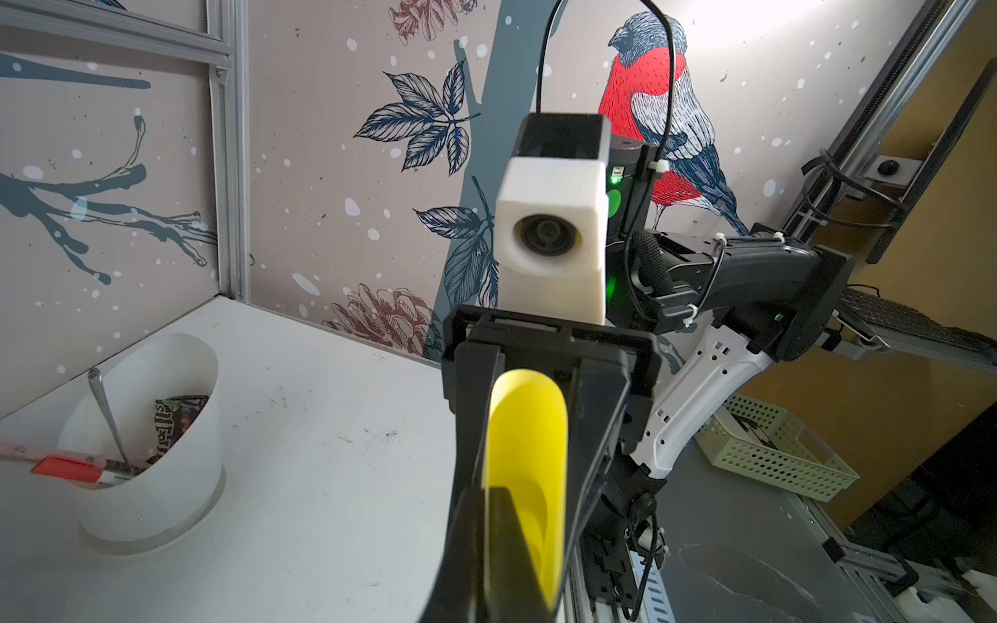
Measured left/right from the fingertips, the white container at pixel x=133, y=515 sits 328 mm to the left.
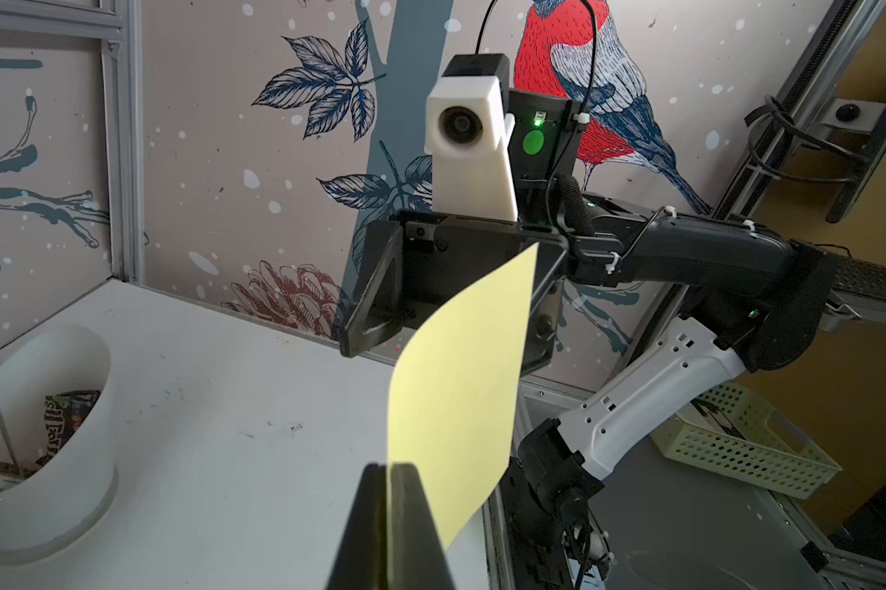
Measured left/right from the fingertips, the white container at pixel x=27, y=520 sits 318 mm to the left.
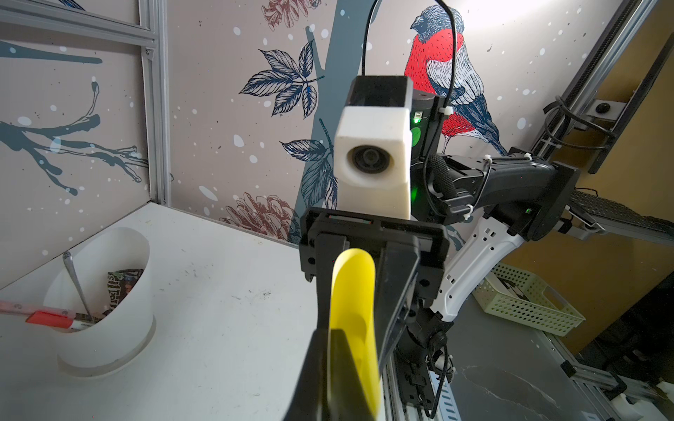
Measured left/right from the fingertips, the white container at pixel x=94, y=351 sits 325 mm to the left.
